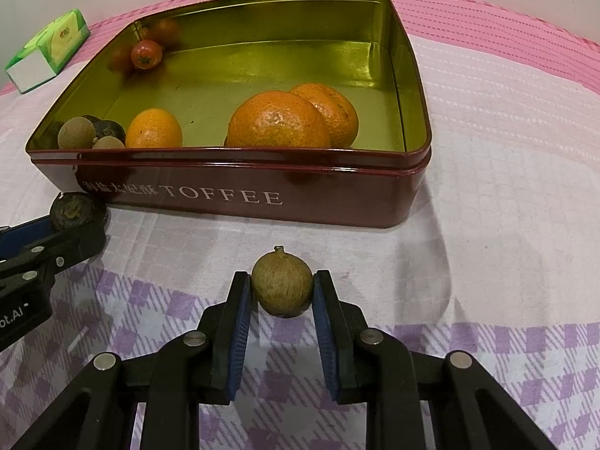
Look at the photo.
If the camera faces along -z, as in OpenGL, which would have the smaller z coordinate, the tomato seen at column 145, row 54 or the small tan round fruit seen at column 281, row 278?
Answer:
the tomato
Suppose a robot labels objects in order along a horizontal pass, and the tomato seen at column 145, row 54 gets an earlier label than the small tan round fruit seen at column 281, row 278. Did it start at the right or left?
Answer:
left
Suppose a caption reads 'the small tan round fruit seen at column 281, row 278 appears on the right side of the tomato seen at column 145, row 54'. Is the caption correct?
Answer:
yes
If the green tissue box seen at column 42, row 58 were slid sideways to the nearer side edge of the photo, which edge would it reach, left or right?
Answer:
left
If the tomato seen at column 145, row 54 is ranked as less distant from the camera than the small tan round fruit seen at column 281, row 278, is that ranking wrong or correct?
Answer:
wrong
